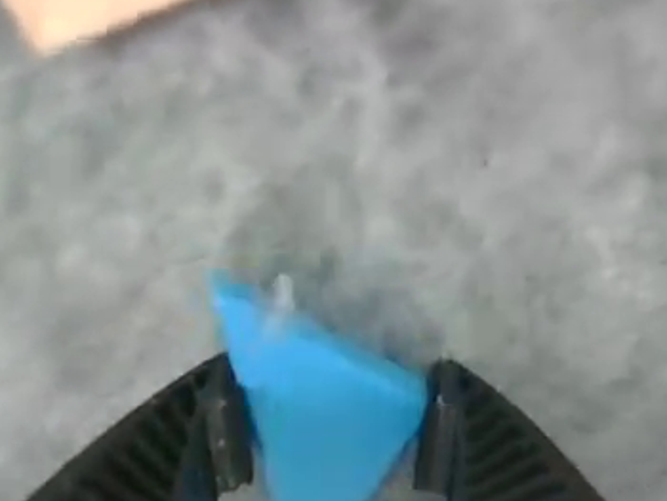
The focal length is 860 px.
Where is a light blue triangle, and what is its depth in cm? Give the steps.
Position in the image: (317, 435)
Edges: (254, 427), (424, 377)
Size in pixels = sqrt((424 - 254)**2 + (427 - 377)**2) = 177 px
True size ~ 2.3 cm
Depth = focal length * true size / size in pixels = 860 * 2.3 / 177 = 11.2 cm
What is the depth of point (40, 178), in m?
0.107
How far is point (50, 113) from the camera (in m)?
0.103
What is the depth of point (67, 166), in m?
0.106
